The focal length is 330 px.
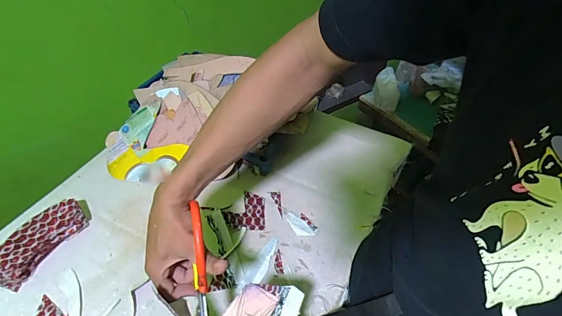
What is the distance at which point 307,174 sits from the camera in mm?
748

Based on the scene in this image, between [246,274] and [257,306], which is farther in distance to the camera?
[246,274]

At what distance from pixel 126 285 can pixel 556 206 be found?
0.561 metres

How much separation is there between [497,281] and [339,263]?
1.188ft

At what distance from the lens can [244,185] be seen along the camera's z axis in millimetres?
708

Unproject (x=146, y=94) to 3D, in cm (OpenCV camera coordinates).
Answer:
(-30.7, -14.4, 74.6)

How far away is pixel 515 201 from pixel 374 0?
0.646 feet

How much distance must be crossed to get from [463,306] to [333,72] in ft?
0.835

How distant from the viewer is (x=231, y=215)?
2.115 ft

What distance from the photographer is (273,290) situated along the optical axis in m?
0.401

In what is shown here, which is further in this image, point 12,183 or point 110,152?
point 12,183

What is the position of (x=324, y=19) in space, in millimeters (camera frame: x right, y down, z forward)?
(43, -136, 327)

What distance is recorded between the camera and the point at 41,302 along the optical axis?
0.504 meters

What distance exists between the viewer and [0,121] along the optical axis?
2.669ft

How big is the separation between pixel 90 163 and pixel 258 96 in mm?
491

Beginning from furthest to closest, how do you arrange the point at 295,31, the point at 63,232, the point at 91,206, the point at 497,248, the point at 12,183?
1. the point at 12,183
2. the point at 91,206
3. the point at 63,232
4. the point at 295,31
5. the point at 497,248

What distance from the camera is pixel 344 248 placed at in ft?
2.051

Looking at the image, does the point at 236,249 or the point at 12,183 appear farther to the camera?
the point at 12,183

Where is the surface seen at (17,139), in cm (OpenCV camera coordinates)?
(-70.7, -5.1, 86.7)

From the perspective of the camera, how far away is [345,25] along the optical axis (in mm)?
310

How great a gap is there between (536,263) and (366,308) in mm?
237

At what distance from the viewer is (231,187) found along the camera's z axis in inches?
27.53

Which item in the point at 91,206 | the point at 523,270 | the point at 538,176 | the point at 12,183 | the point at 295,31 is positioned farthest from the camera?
the point at 12,183
